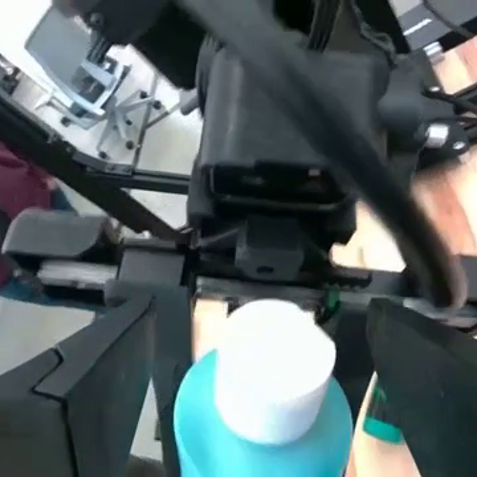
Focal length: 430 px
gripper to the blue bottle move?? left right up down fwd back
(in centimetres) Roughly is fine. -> left 0 cm; down 1 cm; back 2 cm
